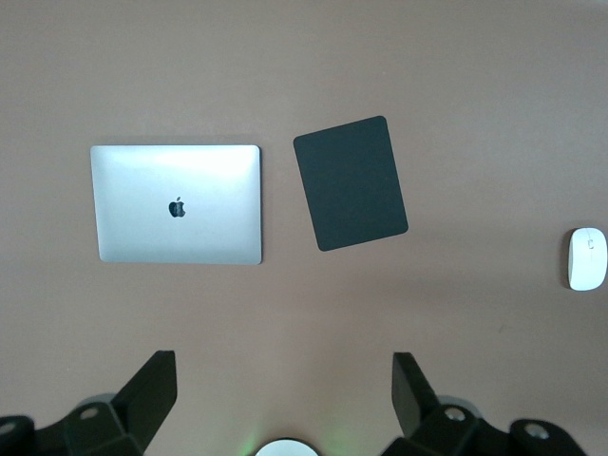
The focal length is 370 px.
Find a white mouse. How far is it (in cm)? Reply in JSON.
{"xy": [587, 261], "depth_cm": 62.8}
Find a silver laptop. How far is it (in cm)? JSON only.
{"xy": [174, 203], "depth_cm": 65.7}
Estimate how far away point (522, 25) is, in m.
0.596
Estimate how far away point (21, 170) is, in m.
0.669
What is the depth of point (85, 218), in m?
0.677
